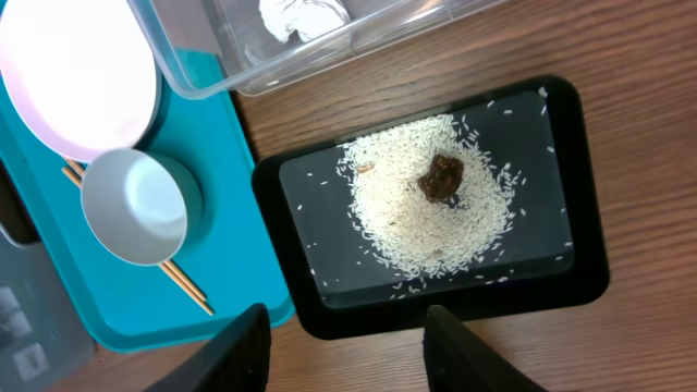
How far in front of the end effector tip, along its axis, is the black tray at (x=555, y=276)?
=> About 18.9 cm, forward only.
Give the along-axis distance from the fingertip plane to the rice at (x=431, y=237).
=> About 21.6 cm.
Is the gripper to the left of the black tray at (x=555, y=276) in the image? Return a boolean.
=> True
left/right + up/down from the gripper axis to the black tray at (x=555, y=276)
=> To center the black tray at (x=555, y=276) on the tool axis, the gripper moves 19.0 cm to the right and 12.8 cm down.
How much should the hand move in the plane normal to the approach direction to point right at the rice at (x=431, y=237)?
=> In the gripper's own frame, pointing the fingers straight at the rice at (x=431, y=237) calls for a shift of 8.0 cm to the right and 10.5 cm down.
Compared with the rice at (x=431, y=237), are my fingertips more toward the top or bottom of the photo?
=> The fingertips are closer to the bottom edge than the rice at (x=431, y=237).
